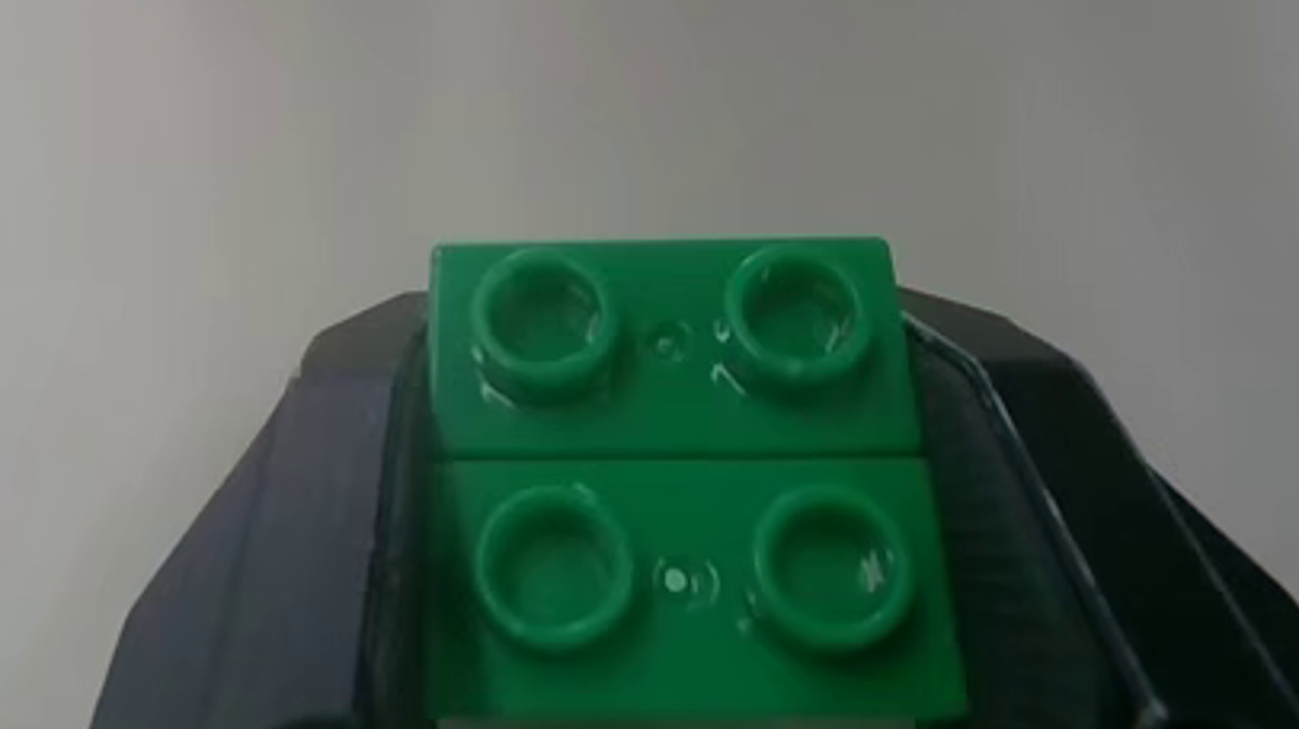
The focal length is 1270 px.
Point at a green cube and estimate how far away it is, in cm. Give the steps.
Position in the image: (721, 346)
Edge pixels: (429, 354), (903, 346)
Size in the image = √((903 − 429)² + (354 − 346)²) = 474 px
True size ≈ 3.1 cm
Depth = focal length × true size ÷ size in the image = 1270 × 3.1 ÷ 474 = 8.3 cm
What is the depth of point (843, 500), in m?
0.076
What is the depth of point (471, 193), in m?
0.121
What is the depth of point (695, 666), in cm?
7.4
